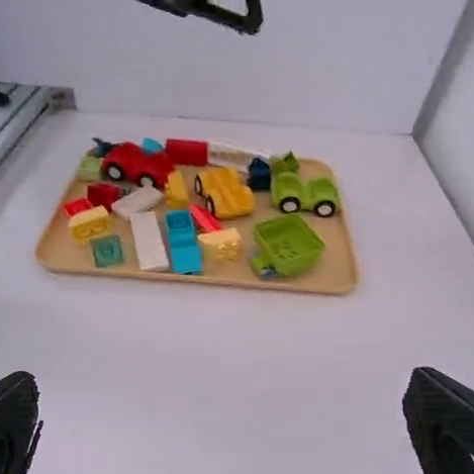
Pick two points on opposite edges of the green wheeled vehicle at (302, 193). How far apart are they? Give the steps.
True size ≈ 9.3 cm
Edge pixels: (271, 190), (339, 198)
Size in pixels = sqrt((339 - 271)^2 + (198 - 190)^2) = 68 px
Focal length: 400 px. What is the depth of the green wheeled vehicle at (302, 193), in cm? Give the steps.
Distance from the camera = focal length * true size / size in pixels = 400 * 9.3 / 68 = 54.7 cm
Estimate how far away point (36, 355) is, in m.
0.379
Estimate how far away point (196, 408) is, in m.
0.352
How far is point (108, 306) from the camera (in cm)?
42.4
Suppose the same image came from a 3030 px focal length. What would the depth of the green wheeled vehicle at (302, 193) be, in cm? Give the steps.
Distance from the camera = focal length * true size / size in pixels = 3030 * 9.3 / 68 = 414.4 cm
